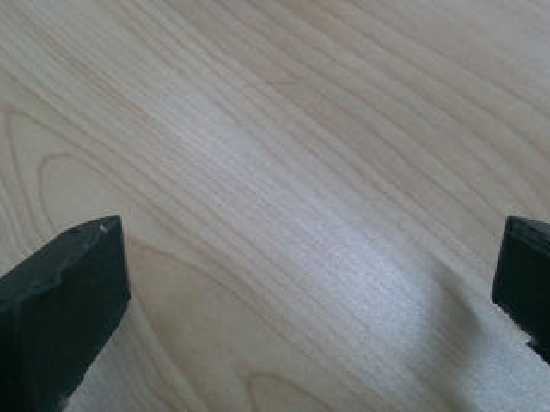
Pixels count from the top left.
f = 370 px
* **the point at column 38, row 64 camera distance:** 14.8 cm
* **the point at column 167, row 330 camera distance:** 10.5 cm
* **the point at column 74, row 323 camera distance:** 6.7 cm
* **the point at column 406, row 361 camera distance:** 10.0 cm
* **the point at column 366, row 98 camera distance:** 13.7 cm
